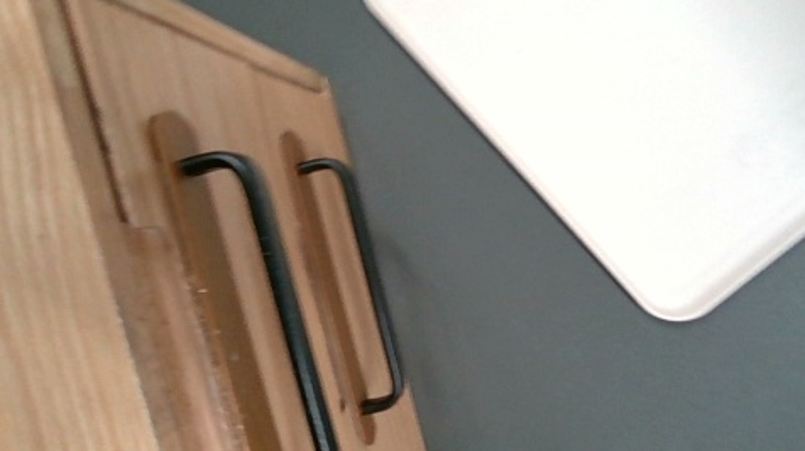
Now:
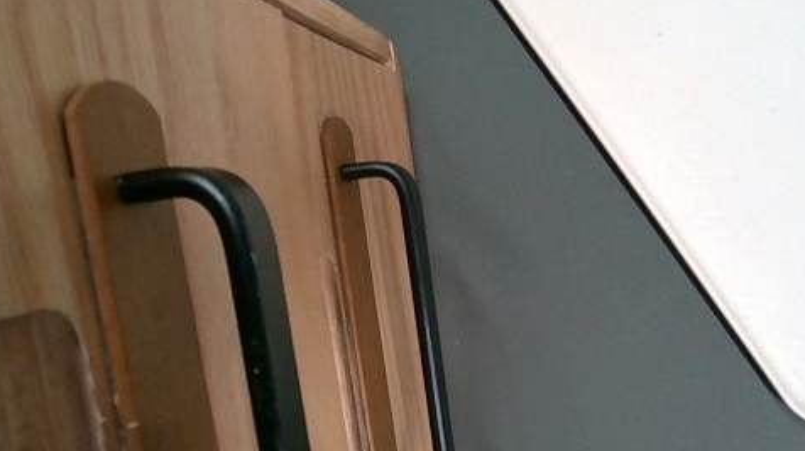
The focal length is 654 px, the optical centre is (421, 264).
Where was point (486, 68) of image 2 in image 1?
[397, 89]
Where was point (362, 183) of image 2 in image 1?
[314, 175]
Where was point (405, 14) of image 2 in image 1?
[332, 55]
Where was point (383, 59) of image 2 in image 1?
[320, 90]
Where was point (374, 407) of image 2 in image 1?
[340, 332]
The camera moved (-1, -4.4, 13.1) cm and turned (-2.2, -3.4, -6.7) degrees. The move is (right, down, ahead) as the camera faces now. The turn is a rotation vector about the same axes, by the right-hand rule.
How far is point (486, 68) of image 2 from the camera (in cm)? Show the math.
In image 1: (397, 89)
Lens distortion: small
Corrected for the turn = (397, 89) rotated by (2.2, 3.4, 6.7) degrees = (458, 62)
Shift in x = 458 - 486 = -28 px
Pixels from centre = 458 - 421 = 37 px
Depth = (focal length × move right - pixels from centre × move ahead) / shift = (654 × (-1) - 37 × 13.1) / (-28) = (-654 - 484.7) / (-28) = -1138.7 / (-28) = 40.7 cm
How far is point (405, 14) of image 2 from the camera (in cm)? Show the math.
In image 1: (332, 55)
Lens distortion: small
Corrected for the turn = (332, 55) rotated by (2.2, 3.4, 6.7) degrees = (397, 21)
Shift in x = 397 - 405 = -8 px, too small to triangulate
Depth ≈ 40.6 cm
